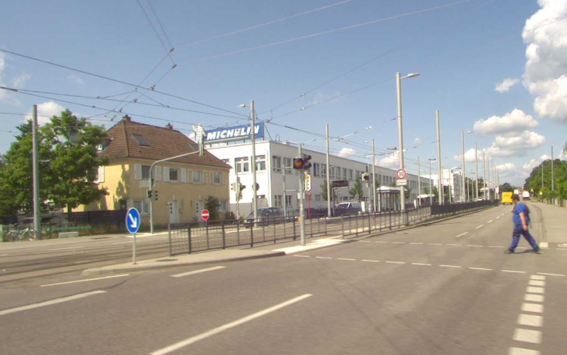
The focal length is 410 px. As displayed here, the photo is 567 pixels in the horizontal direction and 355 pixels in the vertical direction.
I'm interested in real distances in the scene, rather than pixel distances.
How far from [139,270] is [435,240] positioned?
1132 cm

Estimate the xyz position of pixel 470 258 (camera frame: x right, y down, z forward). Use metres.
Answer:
(5.18, 2.15, 10.80)

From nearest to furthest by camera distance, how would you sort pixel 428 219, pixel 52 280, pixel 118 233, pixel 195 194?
pixel 52 280 → pixel 428 219 → pixel 118 233 → pixel 195 194

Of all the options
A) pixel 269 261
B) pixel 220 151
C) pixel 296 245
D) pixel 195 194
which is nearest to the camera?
pixel 269 261

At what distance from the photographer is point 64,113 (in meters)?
32.2

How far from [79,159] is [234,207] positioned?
2481cm

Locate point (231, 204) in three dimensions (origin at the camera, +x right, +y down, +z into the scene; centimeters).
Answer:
(-662, 341, 5439)

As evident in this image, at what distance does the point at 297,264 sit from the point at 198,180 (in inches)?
1357

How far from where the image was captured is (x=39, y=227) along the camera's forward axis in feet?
98.4

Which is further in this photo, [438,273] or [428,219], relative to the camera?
[428,219]

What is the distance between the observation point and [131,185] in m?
36.1

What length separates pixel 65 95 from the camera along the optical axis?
14.5m

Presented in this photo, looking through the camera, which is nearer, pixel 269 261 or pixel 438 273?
pixel 438 273

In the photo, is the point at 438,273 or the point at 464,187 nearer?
the point at 438,273

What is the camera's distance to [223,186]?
4612 centimetres

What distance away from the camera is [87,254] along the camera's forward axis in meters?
15.2

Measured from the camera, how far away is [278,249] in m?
13.3

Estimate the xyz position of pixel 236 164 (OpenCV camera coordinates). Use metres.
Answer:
(-6.37, -1.73, 58.67)

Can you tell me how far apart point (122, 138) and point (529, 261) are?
3590cm

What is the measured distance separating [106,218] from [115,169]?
14.2 ft

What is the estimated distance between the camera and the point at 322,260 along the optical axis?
10705 millimetres

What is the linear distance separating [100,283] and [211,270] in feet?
7.17

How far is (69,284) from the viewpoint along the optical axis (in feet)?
27.4
